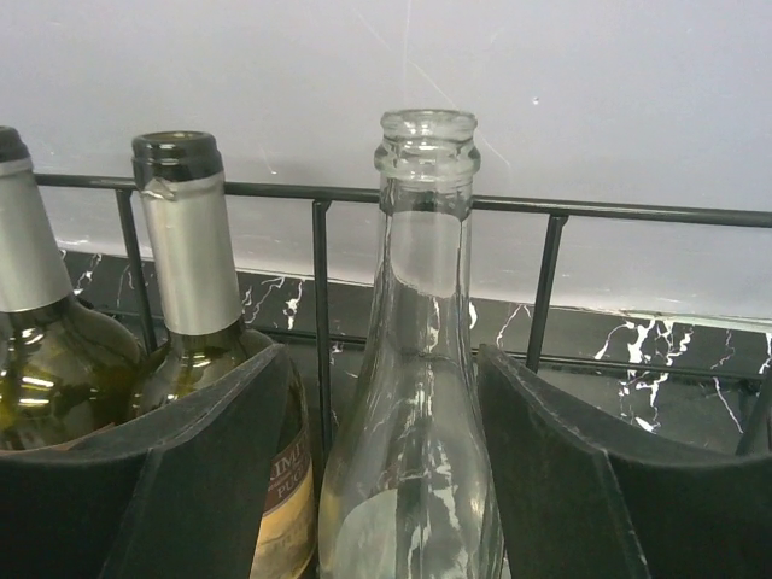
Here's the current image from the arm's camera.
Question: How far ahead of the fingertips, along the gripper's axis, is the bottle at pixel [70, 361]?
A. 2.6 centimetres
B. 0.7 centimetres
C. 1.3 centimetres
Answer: A.

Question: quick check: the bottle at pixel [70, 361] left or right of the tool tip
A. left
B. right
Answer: A.

